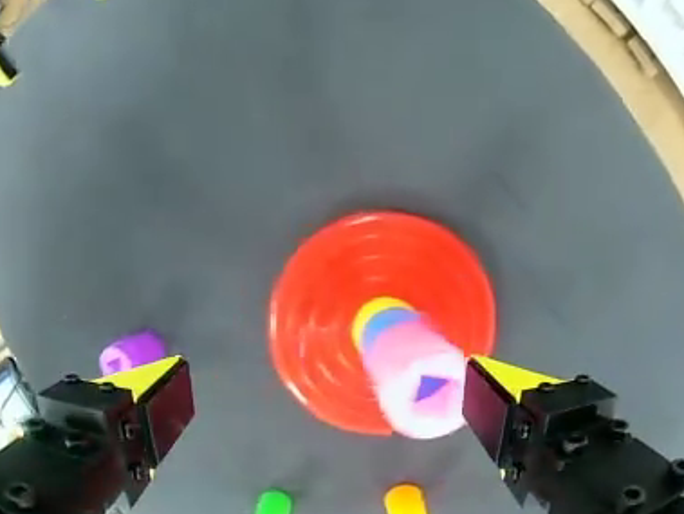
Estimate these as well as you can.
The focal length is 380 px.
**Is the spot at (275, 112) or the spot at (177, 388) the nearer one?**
spot at (177, 388)

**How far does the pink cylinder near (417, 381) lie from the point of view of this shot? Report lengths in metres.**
0.129

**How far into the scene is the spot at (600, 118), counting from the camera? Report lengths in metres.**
0.290

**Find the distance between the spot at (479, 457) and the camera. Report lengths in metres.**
0.287

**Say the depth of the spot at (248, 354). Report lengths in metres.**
0.290

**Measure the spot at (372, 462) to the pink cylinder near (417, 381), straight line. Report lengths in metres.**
0.205

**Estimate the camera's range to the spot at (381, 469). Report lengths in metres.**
0.288

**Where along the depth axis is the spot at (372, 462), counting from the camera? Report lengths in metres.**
0.288

